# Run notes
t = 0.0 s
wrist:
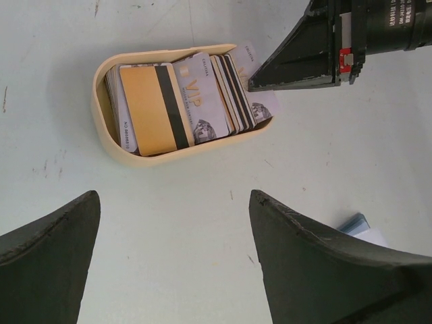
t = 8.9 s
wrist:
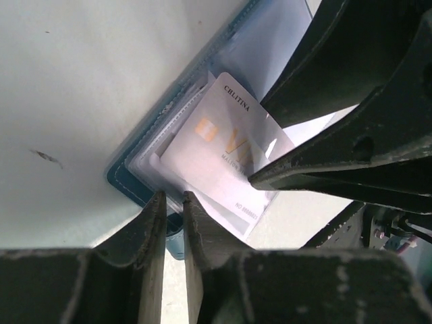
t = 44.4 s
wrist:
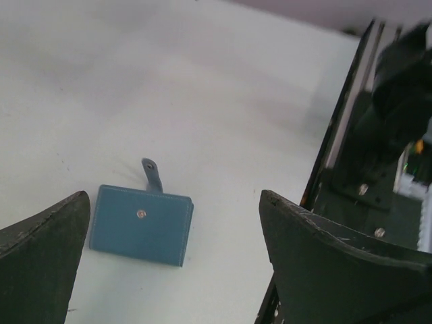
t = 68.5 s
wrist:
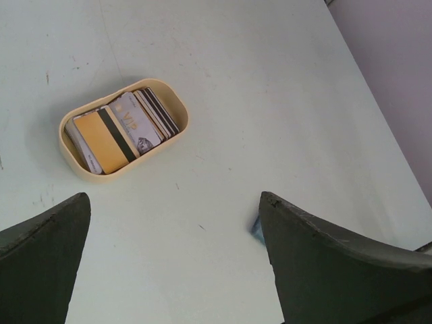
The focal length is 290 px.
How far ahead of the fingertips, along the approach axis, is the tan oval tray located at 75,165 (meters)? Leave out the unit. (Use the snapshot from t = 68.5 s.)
0.145
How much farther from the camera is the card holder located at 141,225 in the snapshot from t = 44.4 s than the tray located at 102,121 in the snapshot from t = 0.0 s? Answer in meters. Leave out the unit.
0.071
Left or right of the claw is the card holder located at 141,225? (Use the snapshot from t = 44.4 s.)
left
